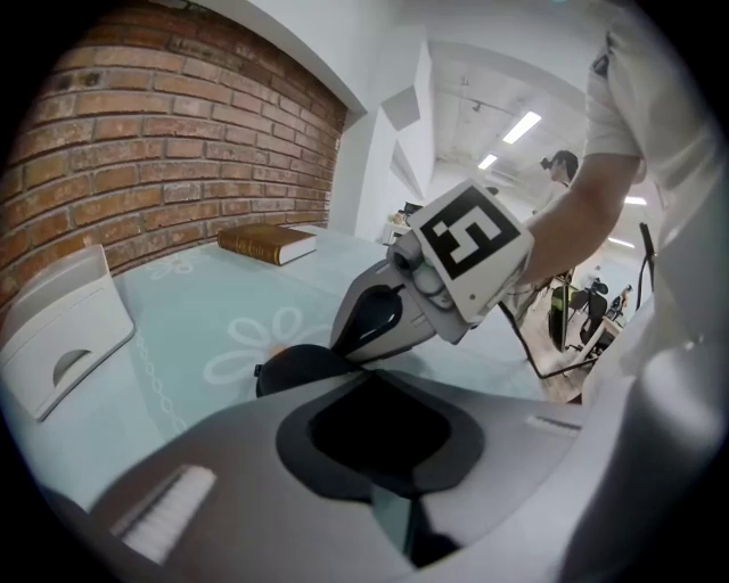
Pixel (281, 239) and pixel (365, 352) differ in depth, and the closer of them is pixel (365, 352).
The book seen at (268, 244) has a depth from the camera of 33.7 centimeters.
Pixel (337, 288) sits 32.3 centimeters from the camera.
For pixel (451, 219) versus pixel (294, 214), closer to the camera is pixel (451, 219).
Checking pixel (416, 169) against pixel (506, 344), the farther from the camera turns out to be pixel (416, 169).
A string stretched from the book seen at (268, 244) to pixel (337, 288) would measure 18.4 centimeters.
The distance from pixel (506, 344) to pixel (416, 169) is 268.2 centimeters.
